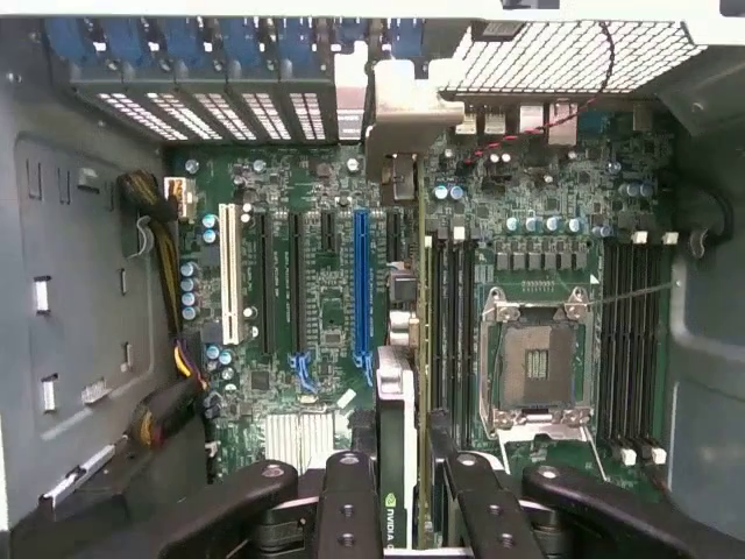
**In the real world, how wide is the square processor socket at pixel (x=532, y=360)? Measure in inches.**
~2.0 in

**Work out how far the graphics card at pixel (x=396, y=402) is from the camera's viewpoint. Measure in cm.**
~13.6 cm

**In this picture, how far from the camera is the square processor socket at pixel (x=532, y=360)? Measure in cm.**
~30.5 cm

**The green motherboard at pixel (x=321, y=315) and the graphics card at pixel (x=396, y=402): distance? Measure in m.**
~0.166 m

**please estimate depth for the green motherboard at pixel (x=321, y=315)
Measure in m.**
~0.296 m

